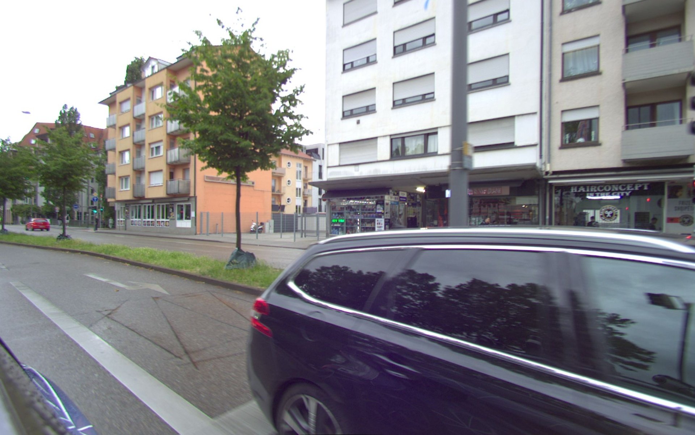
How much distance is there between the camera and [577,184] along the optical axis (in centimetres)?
1555

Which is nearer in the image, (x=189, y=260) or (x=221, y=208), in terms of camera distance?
(x=189, y=260)

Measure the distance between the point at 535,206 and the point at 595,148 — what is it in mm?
6811

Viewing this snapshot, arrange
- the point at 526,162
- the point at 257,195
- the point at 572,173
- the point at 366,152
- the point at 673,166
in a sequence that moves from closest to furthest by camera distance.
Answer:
the point at 673,166 → the point at 572,173 → the point at 526,162 → the point at 366,152 → the point at 257,195

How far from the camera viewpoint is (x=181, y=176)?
35.7 m

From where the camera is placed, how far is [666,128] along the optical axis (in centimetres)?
1278

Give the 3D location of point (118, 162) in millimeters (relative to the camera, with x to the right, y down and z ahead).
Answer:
(-26608, -6160, 43008)

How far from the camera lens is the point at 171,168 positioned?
3641 cm

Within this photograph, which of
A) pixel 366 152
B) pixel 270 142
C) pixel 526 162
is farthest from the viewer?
pixel 366 152

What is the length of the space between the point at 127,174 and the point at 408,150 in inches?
1369

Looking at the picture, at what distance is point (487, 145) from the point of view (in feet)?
58.2

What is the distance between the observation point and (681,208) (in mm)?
14803

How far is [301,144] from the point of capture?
30.9ft

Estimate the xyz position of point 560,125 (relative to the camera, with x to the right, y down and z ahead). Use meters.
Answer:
(9.56, -3.85, 15.80)

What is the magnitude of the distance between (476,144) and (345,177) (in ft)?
27.0

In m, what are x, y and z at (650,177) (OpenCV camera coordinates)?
(11.70, -1.43, 13.71)

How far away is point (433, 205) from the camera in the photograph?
21346 millimetres

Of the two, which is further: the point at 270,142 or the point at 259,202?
the point at 259,202

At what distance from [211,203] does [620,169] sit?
31.9 meters

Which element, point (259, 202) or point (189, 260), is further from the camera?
point (259, 202)

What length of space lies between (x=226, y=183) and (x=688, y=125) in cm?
3404

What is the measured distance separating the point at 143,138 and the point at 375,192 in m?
30.5

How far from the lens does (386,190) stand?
2069 centimetres
